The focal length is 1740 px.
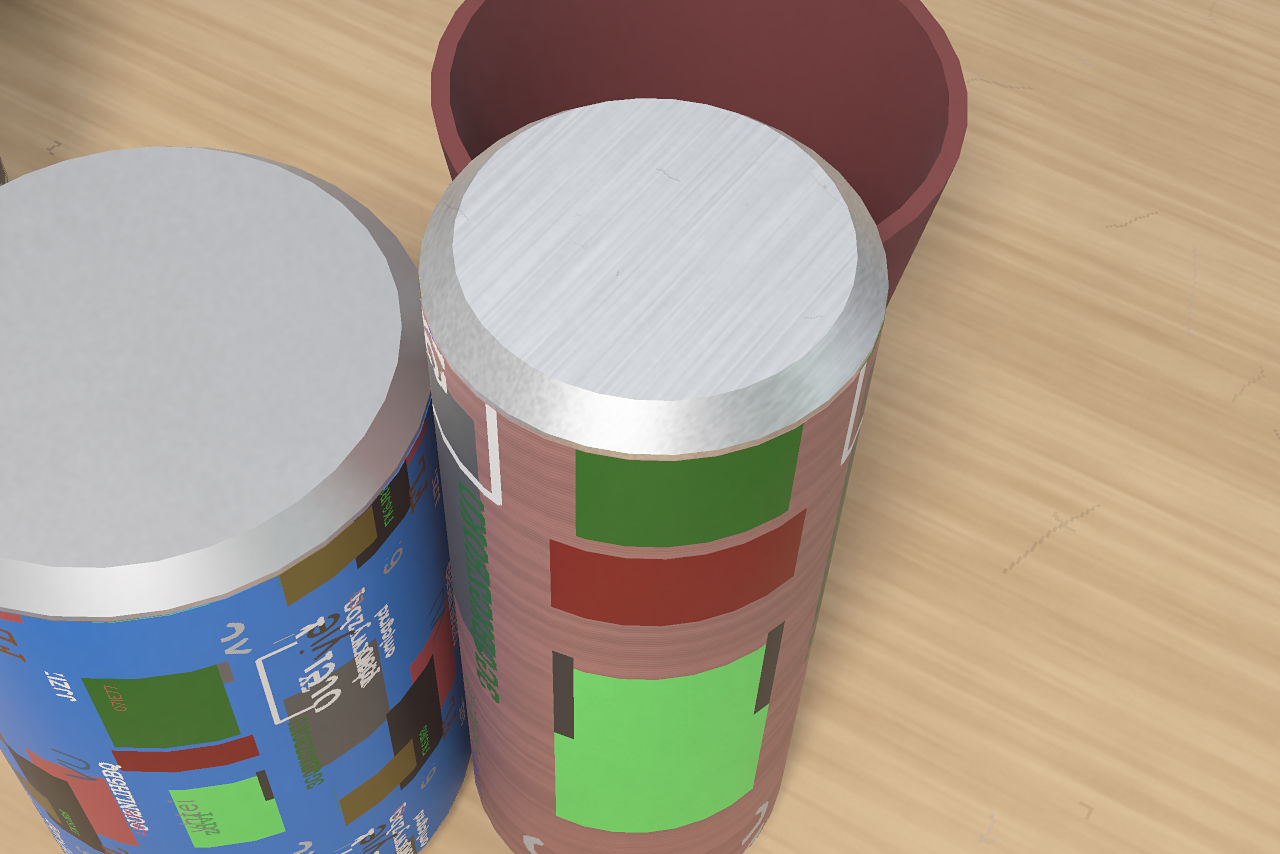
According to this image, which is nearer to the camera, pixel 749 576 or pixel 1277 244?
pixel 749 576

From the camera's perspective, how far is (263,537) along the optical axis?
0.20m

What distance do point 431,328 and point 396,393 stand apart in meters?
0.02

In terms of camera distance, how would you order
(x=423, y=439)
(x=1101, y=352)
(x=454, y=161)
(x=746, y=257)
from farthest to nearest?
(x=1101, y=352) → (x=454, y=161) → (x=423, y=439) → (x=746, y=257)

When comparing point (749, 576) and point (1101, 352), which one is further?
point (1101, 352)

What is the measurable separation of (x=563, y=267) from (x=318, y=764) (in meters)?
0.09

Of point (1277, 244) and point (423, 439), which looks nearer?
point (423, 439)

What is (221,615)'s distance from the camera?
7.90 inches

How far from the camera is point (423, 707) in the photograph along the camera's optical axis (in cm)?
25.5

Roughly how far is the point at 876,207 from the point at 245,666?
0.15 m

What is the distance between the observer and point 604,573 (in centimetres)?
20.1

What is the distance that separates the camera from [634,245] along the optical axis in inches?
7.60

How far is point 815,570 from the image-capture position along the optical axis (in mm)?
222

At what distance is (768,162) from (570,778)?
97 millimetres

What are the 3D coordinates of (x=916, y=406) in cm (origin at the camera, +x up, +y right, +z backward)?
(0.4, 5.5, -34.9)

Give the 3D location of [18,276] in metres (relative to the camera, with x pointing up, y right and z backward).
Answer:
(0.019, -0.078, -0.219)

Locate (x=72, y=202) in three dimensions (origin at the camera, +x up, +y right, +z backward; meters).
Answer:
(0.029, -0.074, -0.227)

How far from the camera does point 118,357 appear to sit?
8.34 inches

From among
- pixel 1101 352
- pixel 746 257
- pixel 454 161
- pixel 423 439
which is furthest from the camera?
pixel 1101 352

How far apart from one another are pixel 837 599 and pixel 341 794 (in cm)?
10.9

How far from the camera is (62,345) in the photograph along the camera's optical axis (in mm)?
213

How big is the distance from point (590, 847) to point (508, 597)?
0.07 meters

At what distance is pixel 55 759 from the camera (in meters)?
0.23
